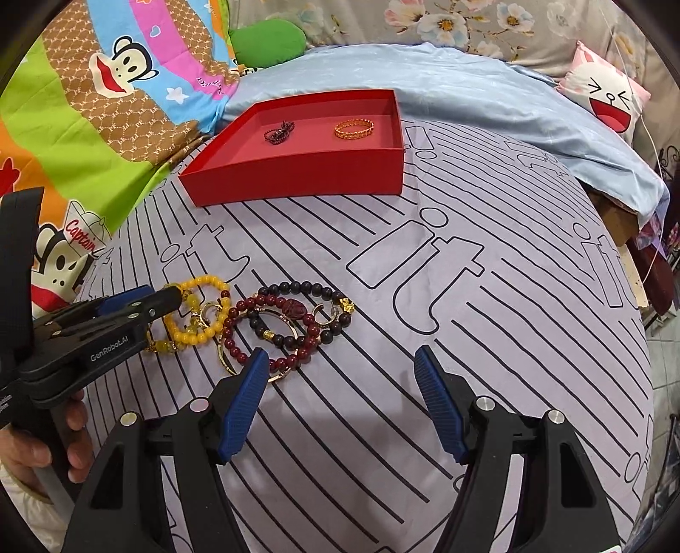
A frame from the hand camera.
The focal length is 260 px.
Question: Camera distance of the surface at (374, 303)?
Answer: ~17.6 centimeters

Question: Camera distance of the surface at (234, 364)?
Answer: ~16.4 centimeters

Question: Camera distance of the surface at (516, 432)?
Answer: ~6.1 centimeters

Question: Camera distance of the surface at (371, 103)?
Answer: ~34.8 centimeters

